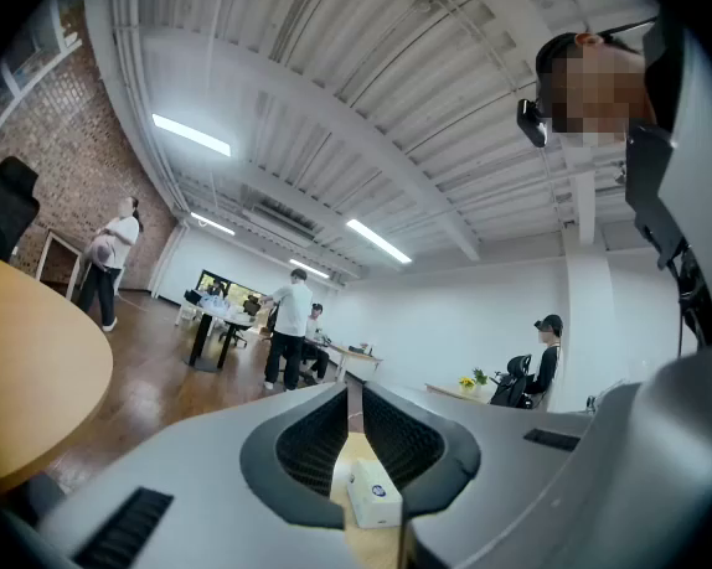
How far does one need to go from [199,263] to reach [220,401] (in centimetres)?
465.2

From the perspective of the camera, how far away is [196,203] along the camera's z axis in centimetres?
394.8

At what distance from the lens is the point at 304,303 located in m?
2.34

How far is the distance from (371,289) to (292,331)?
9.242 feet

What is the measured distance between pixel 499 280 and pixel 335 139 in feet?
9.42

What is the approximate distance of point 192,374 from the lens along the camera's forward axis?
1.56m

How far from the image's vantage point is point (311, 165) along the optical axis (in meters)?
2.24

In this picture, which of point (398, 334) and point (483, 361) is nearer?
point (483, 361)

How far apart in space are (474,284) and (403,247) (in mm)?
1512

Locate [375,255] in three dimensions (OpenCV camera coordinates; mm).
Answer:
(395, -588, 3799)

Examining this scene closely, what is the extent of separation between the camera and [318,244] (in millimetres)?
4753

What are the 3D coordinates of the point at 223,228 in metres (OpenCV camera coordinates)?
(-3.302, -1.397, 4.015)

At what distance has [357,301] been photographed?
505.6 centimetres

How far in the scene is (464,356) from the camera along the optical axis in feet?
8.00

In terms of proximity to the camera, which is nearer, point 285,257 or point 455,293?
point 455,293

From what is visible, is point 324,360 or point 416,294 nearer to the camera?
point 324,360

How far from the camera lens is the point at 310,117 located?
1306 mm
